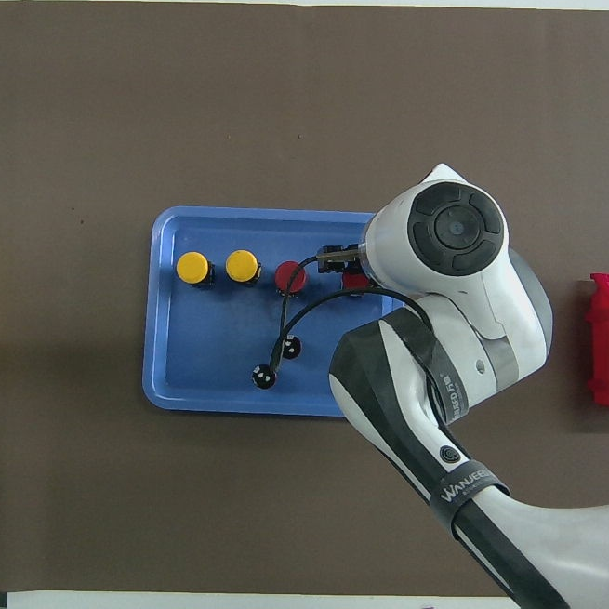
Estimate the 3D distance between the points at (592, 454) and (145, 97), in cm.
77.0
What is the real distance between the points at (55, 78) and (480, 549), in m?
0.796
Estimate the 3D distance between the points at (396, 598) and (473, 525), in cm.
48.0
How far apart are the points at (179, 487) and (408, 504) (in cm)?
29.6
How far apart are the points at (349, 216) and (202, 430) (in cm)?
34.3
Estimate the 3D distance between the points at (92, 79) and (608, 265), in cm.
74.9
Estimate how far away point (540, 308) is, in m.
0.491
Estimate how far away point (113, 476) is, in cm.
83.3
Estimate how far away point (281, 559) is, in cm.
81.6
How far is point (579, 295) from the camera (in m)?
0.850
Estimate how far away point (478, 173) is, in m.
0.876
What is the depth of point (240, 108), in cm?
88.6
